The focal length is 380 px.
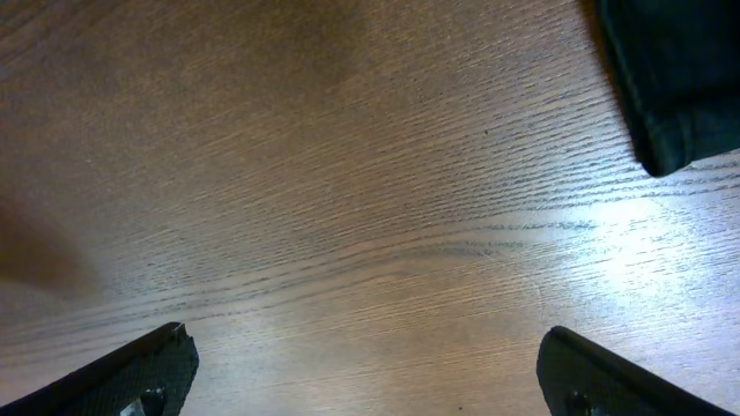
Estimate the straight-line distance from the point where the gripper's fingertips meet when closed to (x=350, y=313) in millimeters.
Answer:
137

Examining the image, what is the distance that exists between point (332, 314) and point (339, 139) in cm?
11.3

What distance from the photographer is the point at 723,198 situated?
0.166m

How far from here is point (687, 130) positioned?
14.1 cm

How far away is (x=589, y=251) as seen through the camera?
18.7 centimetres

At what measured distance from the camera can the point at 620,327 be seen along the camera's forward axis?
0.208 metres

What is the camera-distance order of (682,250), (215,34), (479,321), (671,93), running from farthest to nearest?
(479,321)
(682,250)
(215,34)
(671,93)

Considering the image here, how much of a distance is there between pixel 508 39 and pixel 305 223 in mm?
127

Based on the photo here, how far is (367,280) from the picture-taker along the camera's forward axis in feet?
0.700

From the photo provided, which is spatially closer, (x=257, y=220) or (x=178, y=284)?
(x=257, y=220)

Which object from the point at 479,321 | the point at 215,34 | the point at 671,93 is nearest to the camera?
the point at 671,93

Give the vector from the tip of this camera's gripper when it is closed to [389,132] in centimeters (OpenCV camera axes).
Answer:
(1.0, -6.9, 7.6)

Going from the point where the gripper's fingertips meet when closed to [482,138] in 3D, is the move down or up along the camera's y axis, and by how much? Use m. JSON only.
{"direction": "up", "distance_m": 0.065}

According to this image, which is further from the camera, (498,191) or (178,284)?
(178,284)

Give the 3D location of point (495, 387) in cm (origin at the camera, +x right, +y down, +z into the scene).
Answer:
(8.4, 11.8, 24.4)

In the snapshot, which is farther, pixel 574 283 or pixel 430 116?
pixel 574 283

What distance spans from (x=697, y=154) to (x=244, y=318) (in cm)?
24.9

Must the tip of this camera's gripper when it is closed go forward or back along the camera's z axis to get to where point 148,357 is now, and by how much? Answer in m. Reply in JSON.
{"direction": "back", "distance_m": 0.018}

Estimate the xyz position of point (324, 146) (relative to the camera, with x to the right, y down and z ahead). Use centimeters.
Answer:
(-2.0, -2.9, 17.8)

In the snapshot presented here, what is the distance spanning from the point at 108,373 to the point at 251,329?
0.190 meters

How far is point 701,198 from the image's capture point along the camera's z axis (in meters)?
0.167

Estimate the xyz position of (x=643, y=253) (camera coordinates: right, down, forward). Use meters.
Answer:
(0.137, 0.023, 0.184)

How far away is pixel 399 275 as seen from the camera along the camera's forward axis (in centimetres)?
20.9

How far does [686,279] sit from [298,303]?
208 millimetres

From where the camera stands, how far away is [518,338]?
22.1cm

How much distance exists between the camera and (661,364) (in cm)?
21.7

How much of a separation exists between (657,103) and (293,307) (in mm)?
207
